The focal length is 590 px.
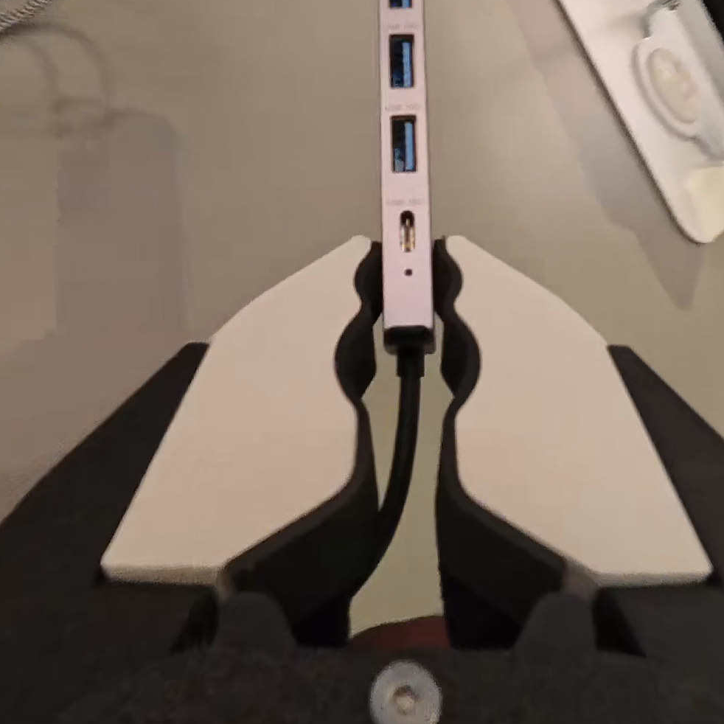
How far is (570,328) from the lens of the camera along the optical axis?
9.5 cm

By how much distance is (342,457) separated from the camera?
78mm

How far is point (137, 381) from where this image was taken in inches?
7.62

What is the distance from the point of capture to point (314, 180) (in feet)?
0.79

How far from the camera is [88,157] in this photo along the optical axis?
198 mm

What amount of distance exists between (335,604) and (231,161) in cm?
16.2

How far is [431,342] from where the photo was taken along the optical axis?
11.9cm

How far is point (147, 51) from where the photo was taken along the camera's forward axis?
0.22 m

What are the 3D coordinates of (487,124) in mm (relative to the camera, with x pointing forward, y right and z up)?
(306, 70, 132)

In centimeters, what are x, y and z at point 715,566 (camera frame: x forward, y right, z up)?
(6.4, 3.8, -2.1)

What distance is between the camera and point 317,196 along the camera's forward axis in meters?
0.24

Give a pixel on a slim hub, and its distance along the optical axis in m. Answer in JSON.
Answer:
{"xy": [399, 57], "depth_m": 0.122}
